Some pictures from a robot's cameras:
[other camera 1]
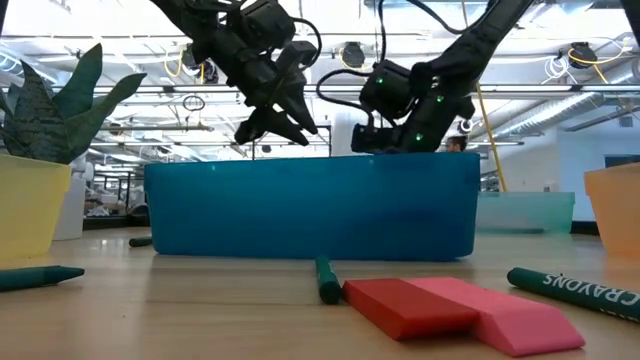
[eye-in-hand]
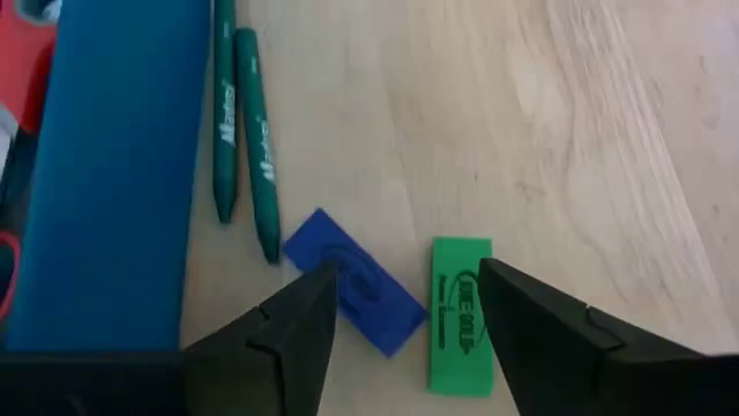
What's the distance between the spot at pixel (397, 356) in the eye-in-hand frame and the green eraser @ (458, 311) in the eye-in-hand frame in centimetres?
Around 2.3 cm
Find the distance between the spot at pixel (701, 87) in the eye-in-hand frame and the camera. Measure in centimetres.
Around 12.9 cm
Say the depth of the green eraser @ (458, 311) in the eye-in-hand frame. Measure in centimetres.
Around 11.2 cm
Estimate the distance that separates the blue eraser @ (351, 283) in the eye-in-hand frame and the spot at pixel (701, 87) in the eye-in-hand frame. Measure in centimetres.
Around 13.8 cm
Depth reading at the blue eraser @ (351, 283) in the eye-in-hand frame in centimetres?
Around 11.2 cm
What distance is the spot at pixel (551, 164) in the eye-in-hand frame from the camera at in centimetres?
Around 12.3 cm
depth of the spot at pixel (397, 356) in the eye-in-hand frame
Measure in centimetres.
Around 11.2 cm
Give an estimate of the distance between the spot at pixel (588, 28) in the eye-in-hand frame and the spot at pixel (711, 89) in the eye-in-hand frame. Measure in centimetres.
Around 4.7 cm
